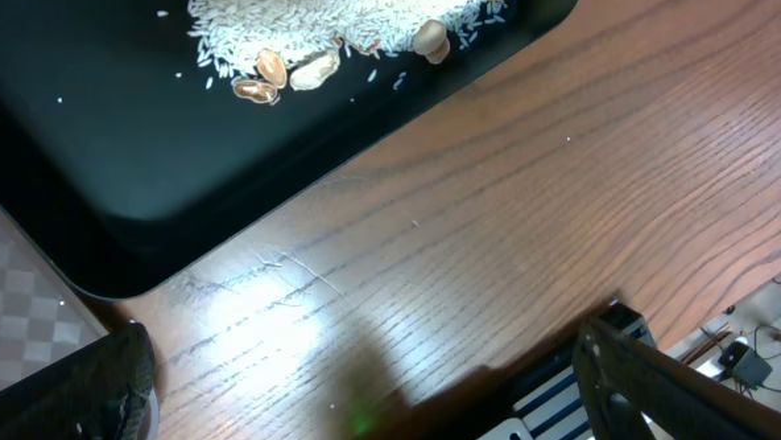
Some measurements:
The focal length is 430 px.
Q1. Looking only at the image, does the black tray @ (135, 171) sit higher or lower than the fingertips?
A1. higher

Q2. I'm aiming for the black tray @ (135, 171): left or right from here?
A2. left

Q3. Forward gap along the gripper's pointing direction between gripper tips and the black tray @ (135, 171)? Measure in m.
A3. about 0.130 m

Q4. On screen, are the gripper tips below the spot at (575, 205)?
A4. yes

